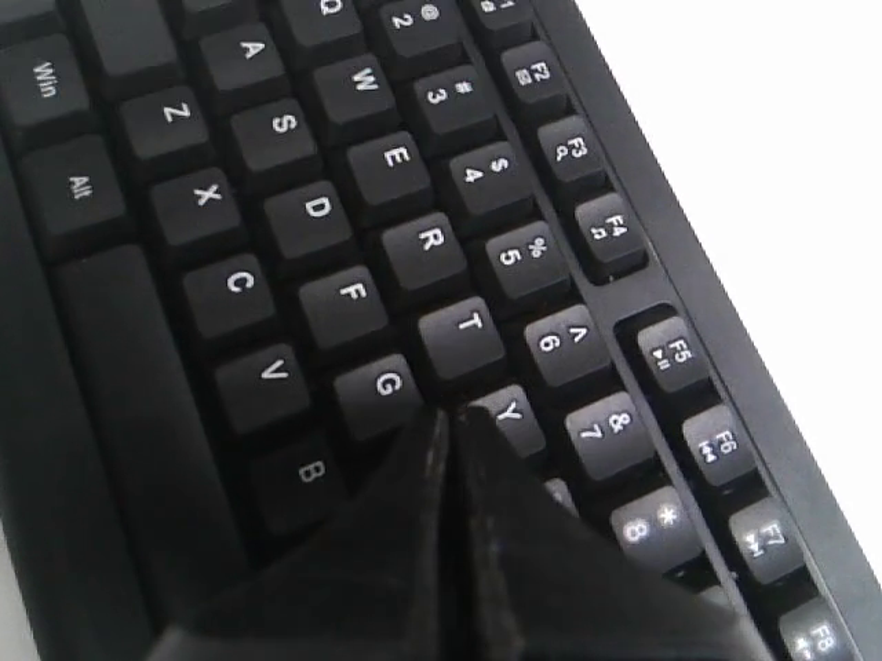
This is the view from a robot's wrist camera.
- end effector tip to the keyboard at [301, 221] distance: 6 cm
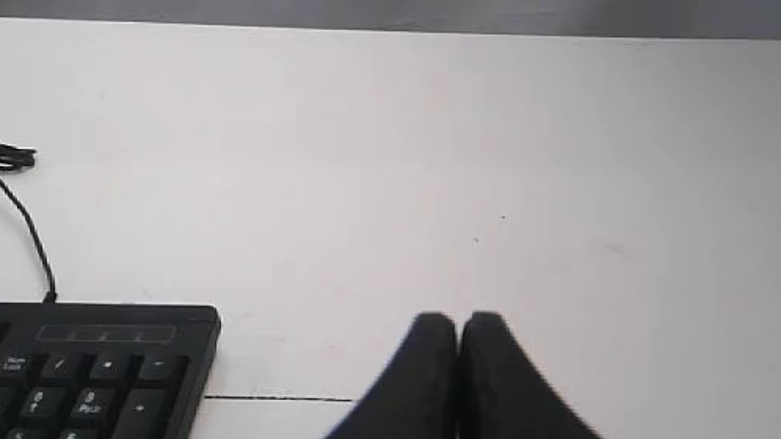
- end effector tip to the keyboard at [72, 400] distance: 24 cm
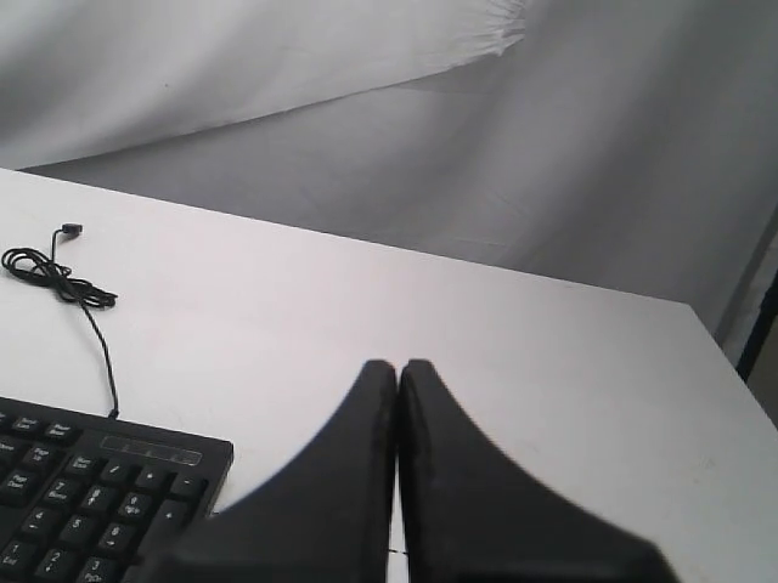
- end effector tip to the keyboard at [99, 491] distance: 26 cm
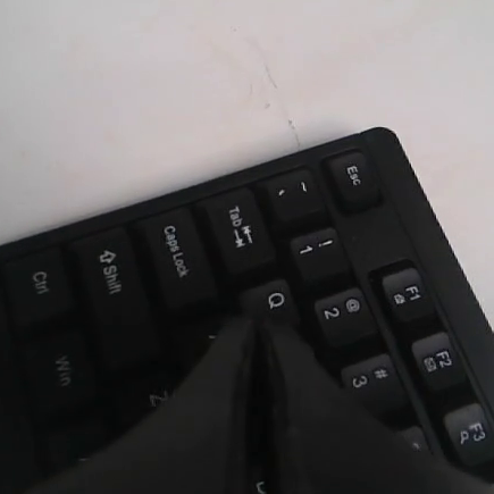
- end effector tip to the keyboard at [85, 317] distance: 5 cm
